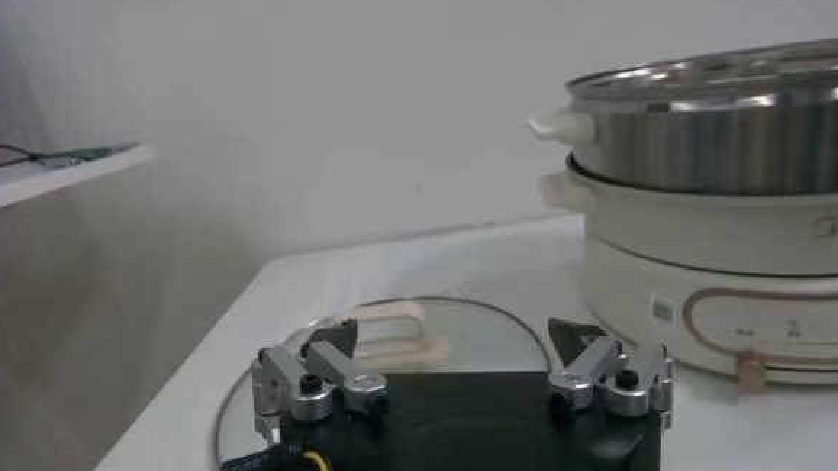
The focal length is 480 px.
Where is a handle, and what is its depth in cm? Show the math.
Pixel: (564, 125)
Opposite edges: (528, 126), (593, 126)
Apparent size = 593 - 528 = 65 px
Actual size: about 5.2 cm
Distance from the camera = focal length * actual size / apparent size = 480 * 5.2 / 65 = 38.4 cm
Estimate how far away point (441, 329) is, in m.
0.478
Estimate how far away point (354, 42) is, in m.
0.675
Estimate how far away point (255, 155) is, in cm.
72.7
